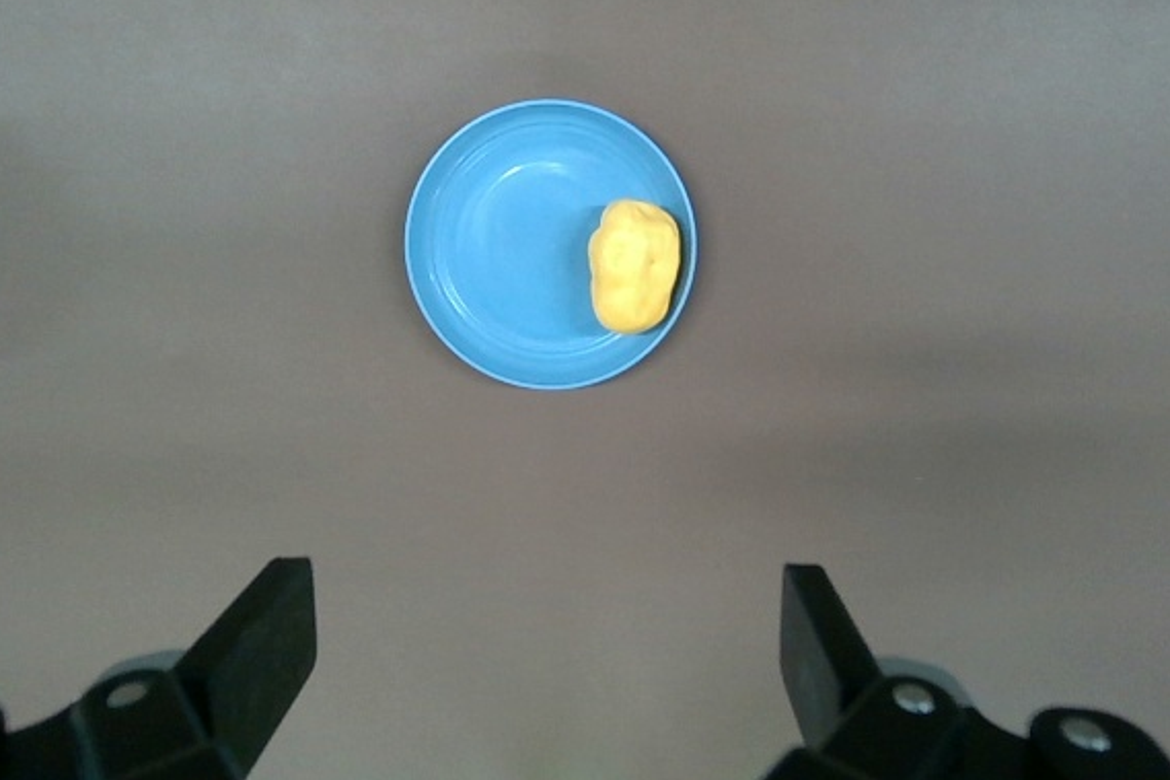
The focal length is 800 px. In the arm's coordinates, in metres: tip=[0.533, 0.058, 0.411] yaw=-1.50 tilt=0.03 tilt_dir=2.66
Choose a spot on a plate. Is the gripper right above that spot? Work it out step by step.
Plate: at (508, 200)
Spot straight below the gripper: (593, 303)
Gap right in the image ≈ -0.060 m
Gap up in the image ≈ 0.068 m
Image right, in the arm's axes = (cos(yaw), sin(yaw)) = (cos(-1.50), sin(-1.50)) = (0.071, -0.997)
Image up, in the arm's axes = (-sin(yaw), cos(yaw)) = (0.997, 0.071)
Move = gap right × image right + gap up × image up = -0.060 × (0.071, -0.997) + 0.068 × (0.997, 0.071) = (0.064, 0.065) m
Goal = tip + move = (0.533, 0.058) + (0.064, 0.065) = (0.597, 0.123) m
Length of the move = √(0.064² + 0.065²) = 0.091 m
Lined up (within 0.02 m)? 0.091 ≥ 0.02, so no
